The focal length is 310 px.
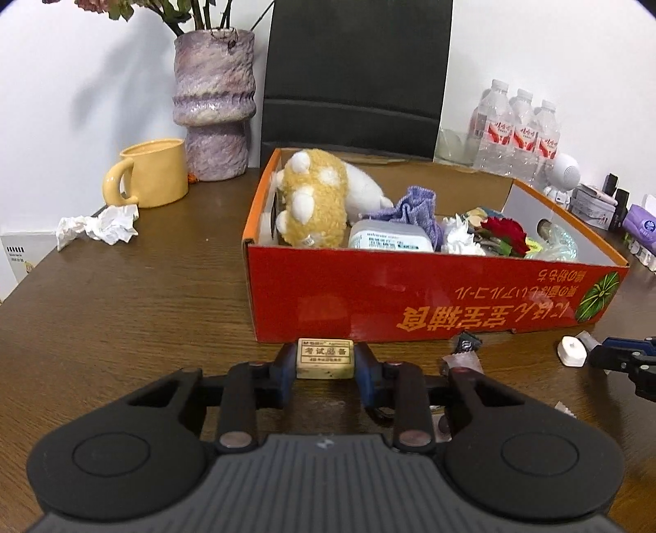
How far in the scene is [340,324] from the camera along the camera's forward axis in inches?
7.03

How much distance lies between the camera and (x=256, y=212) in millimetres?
175

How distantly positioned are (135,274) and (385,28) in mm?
433

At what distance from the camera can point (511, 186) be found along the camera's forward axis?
36.9 centimetres

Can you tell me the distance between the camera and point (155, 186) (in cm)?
34.1

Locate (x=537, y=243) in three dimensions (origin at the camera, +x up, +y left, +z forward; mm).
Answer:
(39, -263, 315)

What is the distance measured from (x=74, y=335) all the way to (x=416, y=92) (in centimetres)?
47.9

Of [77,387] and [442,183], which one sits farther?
[442,183]

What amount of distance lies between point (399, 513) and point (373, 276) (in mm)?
126

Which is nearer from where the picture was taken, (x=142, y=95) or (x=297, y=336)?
(x=297, y=336)

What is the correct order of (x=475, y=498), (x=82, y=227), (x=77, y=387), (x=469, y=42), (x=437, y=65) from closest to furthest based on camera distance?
(x=475, y=498) → (x=77, y=387) → (x=82, y=227) → (x=437, y=65) → (x=469, y=42)

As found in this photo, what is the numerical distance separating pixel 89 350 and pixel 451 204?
1.394 feet

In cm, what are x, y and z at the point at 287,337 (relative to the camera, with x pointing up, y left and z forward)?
(-3.8, 2.4, 18.4)

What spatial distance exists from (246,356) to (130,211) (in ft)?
0.846

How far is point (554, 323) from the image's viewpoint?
0.205 meters

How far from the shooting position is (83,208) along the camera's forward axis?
0.565m

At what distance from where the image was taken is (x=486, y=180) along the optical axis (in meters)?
0.363

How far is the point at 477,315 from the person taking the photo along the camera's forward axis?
0.606 ft

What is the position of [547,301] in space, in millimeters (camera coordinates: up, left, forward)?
(-20, -165, 186)

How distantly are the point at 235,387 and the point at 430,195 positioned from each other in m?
0.221

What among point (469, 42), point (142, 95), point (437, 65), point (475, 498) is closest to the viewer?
point (475, 498)

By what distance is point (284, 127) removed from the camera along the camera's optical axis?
1.307ft
